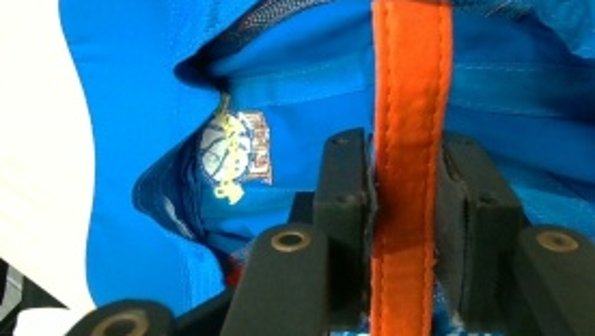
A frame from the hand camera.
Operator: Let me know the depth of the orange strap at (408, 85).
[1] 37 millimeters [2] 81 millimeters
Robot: [2] 81 millimeters
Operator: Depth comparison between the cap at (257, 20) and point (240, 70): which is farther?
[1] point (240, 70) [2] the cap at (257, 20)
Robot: [1] point (240, 70)
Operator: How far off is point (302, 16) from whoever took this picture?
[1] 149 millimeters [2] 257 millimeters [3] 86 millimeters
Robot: [1] 149 millimeters
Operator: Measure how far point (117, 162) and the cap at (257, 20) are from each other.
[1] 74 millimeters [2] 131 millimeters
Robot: [2] 131 millimeters
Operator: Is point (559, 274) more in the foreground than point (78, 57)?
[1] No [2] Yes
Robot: [2] Yes
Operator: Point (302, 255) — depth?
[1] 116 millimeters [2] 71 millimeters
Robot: [2] 71 millimeters
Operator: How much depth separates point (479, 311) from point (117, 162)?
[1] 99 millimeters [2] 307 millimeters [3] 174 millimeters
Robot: [3] 174 millimeters
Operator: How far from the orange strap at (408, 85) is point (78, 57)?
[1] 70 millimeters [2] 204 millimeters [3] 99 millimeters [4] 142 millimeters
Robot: [2] 204 millimeters
